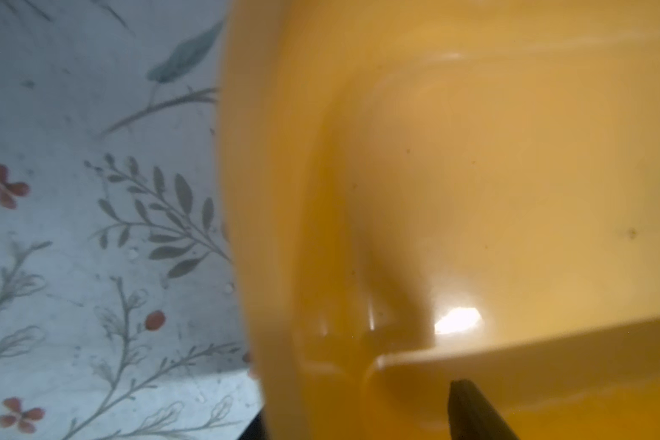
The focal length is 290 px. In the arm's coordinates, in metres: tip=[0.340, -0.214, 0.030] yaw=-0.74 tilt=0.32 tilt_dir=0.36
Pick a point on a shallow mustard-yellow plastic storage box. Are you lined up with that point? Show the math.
Shallow mustard-yellow plastic storage box: at (501, 154)
Spot straight below the gripper: (366, 366)
Gap right in the picture ≈ 0.046 m
Gap up in the picture ≈ 0.073 m
Picture right, in the arm's axes = (cos(yaw), sin(yaw)) = (cos(-0.74), sin(-0.74)) = (0.738, -0.674)
Picture up, in the arm's axes = (-sin(yaw), cos(yaw)) = (0.674, 0.738)
Move = gap right · picture right + gap up · picture up = 0.046 · (0.738, -0.674) + 0.073 · (0.674, 0.738) = (0.083, 0.023) m
New position = tip + move = (0.340, -0.214) + (0.083, 0.023) = (0.423, -0.191) m
Length of the move = √(0.083² + 0.023²) = 0.086 m
Lined up (within 0.02 m)? 0.086 ≥ 0.02, so no
